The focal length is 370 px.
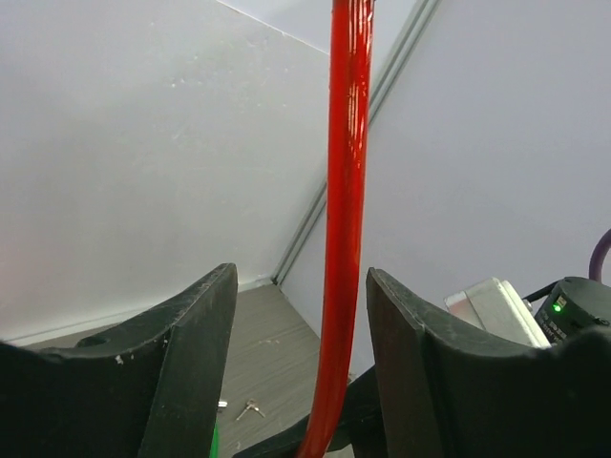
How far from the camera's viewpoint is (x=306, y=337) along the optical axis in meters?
0.908

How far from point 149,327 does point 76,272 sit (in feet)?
2.068

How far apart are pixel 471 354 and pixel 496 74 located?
0.761 meters

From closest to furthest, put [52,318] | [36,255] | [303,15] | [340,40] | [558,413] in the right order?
[558,413] < [340,40] < [36,255] < [303,15] < [52,318]

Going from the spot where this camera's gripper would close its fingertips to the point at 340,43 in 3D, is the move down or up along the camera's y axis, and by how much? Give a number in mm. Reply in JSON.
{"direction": "up", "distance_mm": 75}

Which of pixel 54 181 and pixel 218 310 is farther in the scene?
pixel 54 181

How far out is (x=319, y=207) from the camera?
0.944 metres

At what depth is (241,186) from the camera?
742mm

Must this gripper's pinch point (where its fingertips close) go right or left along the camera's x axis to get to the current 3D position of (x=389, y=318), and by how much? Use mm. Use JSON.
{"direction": "right", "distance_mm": 27}

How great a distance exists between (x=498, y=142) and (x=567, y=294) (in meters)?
0.573

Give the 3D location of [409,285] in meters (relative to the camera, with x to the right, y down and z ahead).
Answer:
(0.227, 0.121, 0.820)

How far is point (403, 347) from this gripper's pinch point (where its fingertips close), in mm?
62

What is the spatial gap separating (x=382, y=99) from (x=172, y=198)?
1.626ft

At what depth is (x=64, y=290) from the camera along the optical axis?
24.21 inches

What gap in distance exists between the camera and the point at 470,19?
700 mm

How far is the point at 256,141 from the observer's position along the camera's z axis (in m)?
0.692

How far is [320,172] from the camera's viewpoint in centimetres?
89.1

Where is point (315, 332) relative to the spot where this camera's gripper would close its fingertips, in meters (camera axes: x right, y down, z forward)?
(0.027, 0.237, 0.784)

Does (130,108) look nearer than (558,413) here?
No

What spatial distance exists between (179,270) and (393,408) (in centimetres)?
73.3

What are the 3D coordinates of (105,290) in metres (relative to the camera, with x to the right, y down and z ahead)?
(-0.364, 0.109, 0.675)

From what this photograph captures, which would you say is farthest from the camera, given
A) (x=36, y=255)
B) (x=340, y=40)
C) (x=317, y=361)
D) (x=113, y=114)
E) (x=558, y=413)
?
(x=317, y=361)

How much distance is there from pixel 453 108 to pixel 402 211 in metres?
0.231

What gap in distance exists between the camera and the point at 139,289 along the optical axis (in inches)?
28.89

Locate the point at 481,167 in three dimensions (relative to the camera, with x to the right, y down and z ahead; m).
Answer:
(0.334, -0.120, 0.707)

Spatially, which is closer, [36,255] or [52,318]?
[36,255]

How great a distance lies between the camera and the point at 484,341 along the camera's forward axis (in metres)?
0.078
